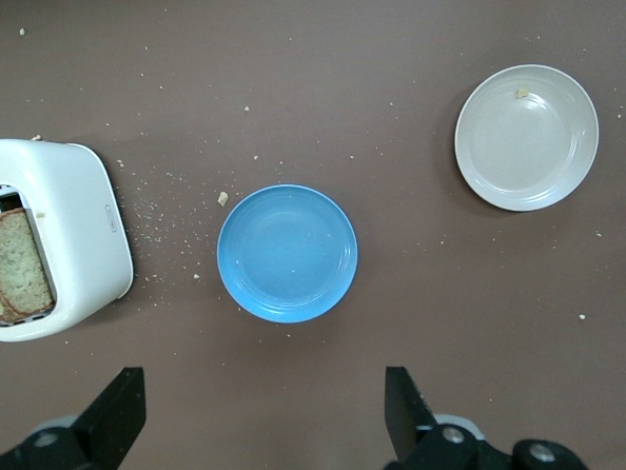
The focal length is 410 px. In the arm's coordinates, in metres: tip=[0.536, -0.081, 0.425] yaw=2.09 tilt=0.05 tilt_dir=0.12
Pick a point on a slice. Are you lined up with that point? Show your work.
Slice: at (1, 253)
Spot straight below the gripper: (291, 224)
Offset right in the picture ≈ -0.277 m
Offset up in the picture ≈ 0.005 m, ignoring height (the point only appears below the landing spot because of the viewpoint)
Picture right, in the arm's axes = (cos(yaw), sin(yaw)) = (cos(2.09), sin(2.09)) = (-0.496, 0.868)
Picture up, in the arm's axes = (-sin(yaw), cos(yaw)) = (-0.868, -0.496)
Move = offset right * picture right + offset up * picture up = -0.277 * (-0.496, 0.868) + 0.005 * (-0.868, -0.496) = (0.133, -0.243) m
Goal = tip + move = (0.536, -0.081) + (0.133, -0.243) = (0.669, -0.324) m
Distance to move = sqrt(0.133^2 + (-0.243)^2) = 0.277 m
Lined up (within 0.02 m)? 0.277 >= 0.02, so no
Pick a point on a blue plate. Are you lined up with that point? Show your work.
Blue plate: at (287, 242)
Spot straight below the gripper: (291, 224)
Offset right in the picture ≈ -0.007 m
Offset up in the picture ≈ -0.027 m
Picture right, in the arm's axes = (cos(yaw), sin(yaw)) = (cos(2.09), sin(2.09)) = (-0.496, 0.868)
Picture up, in the arm's axes = (-sin(yaw), cos(yaw)) = (-0.868, -0.496)
Move = offset right * picture right + offset up * picture up = -0.007 * (-0.496, 0.868) + (-0.027) * (-0.868, -0.496) = (0.027, 0.007) m
Goal = tip + move = (0.536, -0.081) + (0.027, 0.007) = (0.563, -0.074) m
Distance to move = sqrt(0.027^2 + 0.007^2) = 0.028 m
Lined up (within 0.02 m)? 0.028 >= 0.02, so no
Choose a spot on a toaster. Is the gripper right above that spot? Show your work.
Toaster: at (60, 182)
Spot straight below the gripper: (291, 224)
Offset right in the picture ≈ -0.256 m
Offset up in the picture ≈ 0.070 m
Picture right, in the arm's axes = (cos(yaw), sin(yaw)) = (cos(2.09), sin(2.09)) = (-0.496, 0.868)
Picture up, in the arm's axes = (-sin(yaw), cos(yaw)) = (-0.868, -0.496)
Move = offset right * picture right + offset up * picture up = -0.256 * (-0.496, 0.868) + 0.070 * (-0.868, -0.496) = (0.066, -0.257) m
Goal = tip + move = (0.536, -0.081) + (0.066, -0.257) = (0.602, -0.338) m
Distance to move = sqrt(0.066^2 + (-0.257)^2) = 0.265 m
Lined up (within 0.02 m)? 0.265 >= 0.02, so no
